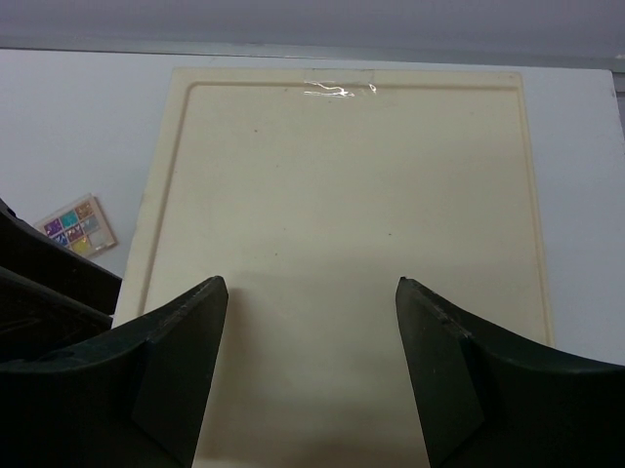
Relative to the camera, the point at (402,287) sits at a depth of 13.8 cm.
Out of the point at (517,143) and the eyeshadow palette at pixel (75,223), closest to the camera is the point at (517,143).
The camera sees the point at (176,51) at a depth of 51.3 cm.
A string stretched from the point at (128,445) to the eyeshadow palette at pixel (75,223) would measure 42.5 cm.
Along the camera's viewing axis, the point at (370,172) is 16.9 cm out.
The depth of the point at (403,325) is 13.6 cm.
